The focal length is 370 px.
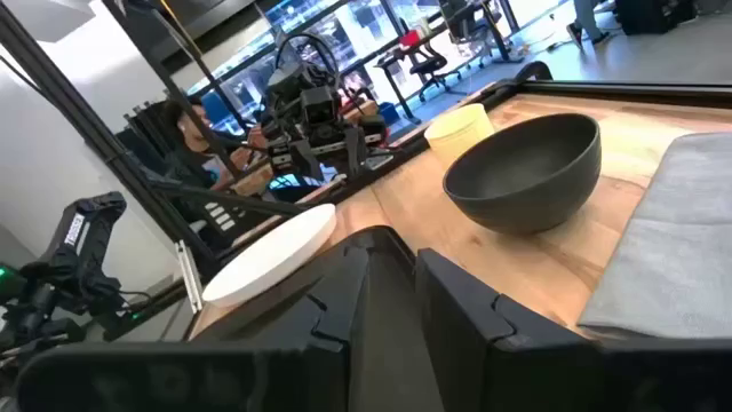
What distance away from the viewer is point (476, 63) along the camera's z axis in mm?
4248

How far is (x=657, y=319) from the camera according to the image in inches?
8.55

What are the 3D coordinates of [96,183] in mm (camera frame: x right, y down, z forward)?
(-2460, -181, 3397)

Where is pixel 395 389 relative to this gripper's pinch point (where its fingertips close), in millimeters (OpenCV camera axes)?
(14, 128, 182)

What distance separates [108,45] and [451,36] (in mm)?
3432

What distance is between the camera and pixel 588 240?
31.7 centimetres

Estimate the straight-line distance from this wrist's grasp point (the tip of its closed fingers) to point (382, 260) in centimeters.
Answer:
36.0

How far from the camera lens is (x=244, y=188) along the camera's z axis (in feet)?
5.66

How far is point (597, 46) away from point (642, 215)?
3.56m

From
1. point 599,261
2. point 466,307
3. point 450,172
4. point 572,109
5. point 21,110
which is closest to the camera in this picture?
point 466,307

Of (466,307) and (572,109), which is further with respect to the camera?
(572,109)

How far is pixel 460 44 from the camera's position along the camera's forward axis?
13.656ft

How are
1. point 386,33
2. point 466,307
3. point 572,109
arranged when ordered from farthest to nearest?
point 386,33, point 572,109, point 466,307

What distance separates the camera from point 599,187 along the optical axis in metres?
0.37

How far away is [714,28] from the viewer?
2294 mm

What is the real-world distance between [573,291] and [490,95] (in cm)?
56.6

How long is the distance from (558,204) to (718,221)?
10.1 cm

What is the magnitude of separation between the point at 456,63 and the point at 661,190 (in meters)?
4.30

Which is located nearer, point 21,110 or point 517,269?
point 517,269

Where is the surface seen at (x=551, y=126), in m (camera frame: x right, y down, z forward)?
(0.194, -0.080, 0.384)

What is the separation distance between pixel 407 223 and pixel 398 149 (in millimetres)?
280

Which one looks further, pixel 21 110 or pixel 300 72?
pixel 21 110

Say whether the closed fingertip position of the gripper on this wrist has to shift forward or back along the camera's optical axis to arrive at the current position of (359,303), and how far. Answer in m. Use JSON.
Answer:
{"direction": "back", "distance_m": 0.034}

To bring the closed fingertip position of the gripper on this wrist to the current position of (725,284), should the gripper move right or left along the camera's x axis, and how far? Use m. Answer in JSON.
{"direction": "right", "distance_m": 0.204}

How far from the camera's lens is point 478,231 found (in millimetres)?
414

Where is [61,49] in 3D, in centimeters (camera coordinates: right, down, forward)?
(-276.7, -140.2, 337.0)

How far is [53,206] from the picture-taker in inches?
133.51
